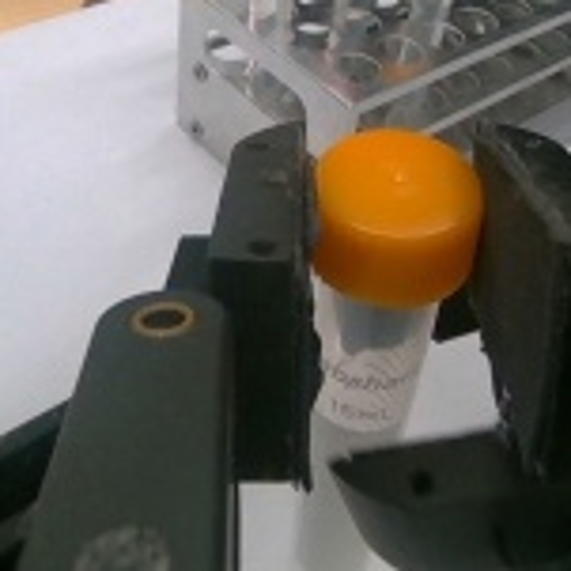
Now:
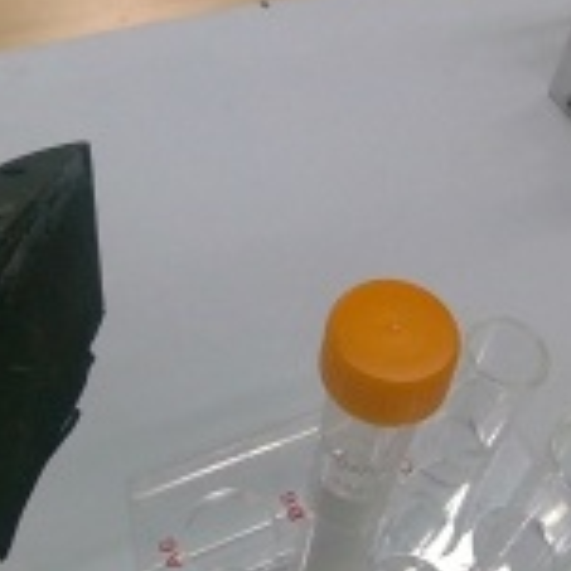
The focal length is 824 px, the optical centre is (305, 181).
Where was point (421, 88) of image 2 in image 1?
[47, 137]
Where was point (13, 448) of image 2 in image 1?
on the gripper
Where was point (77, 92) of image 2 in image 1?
out of view
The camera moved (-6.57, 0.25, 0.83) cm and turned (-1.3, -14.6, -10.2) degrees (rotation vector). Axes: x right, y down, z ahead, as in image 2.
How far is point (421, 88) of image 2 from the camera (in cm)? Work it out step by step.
Match in image 1: (47, 137)
Lens distortion: small
Without the rotation = (47, 137) rotated by (1.3, 14.6, 10.2) degrees = (276, 96)
Shift in x = 276 − 421 = -145 px
Pixels from centre = 276 − 305 = -29 px
Depth = (focal length × move right − pixels from centre × move ahead) / shift = (824 × (-6.57) − (-29) × 0.83) / (-145) = (-5413.68 − (-24.07)) / (-145) = -5389.61 / (-145) = 37.2 cm
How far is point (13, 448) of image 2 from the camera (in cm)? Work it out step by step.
Match in image 1: it moves with the camera, so can't triangulate
Depth ≈ 7.5 cm
